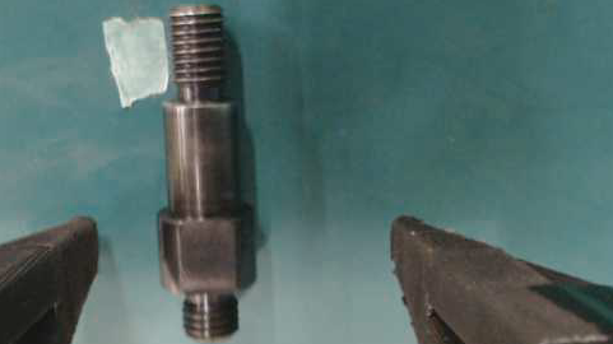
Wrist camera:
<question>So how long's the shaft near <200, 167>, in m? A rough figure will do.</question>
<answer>0.06 metres</answer>
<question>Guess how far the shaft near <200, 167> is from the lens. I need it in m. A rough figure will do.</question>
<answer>0.15 metres</answer>
